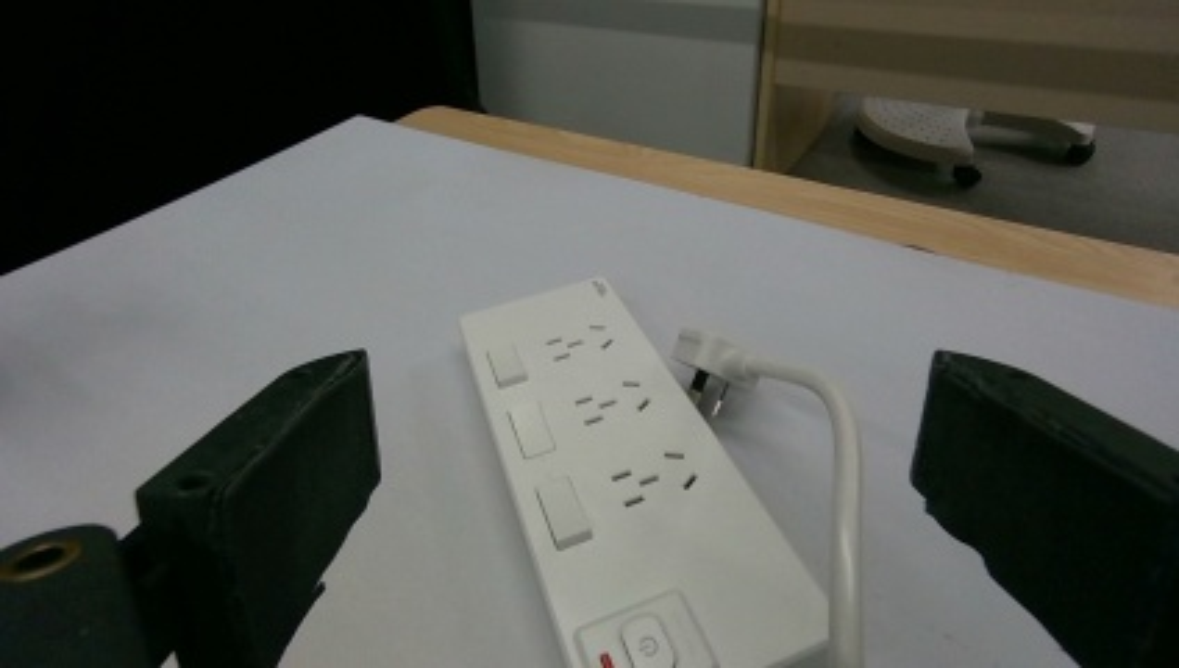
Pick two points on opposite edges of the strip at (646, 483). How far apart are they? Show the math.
True span ≈ 8.4 cm
Endpoints: (521, 524), (727, 458)
Span in pixels = √((727 - 521)² + (524 - 458)²) = 216 px
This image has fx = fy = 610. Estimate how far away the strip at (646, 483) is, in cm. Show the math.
Depth = focal length · true span / span in pixels = 610 · 8.4 / 216 = 23.7 cm
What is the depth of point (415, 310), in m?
0.372
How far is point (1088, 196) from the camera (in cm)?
147.8
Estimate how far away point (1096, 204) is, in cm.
144.7
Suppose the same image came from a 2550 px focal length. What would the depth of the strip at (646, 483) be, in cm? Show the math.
Depth = focal length · true span / span in pixels = 2550 · 8.4 / 216 = 99.2 cm
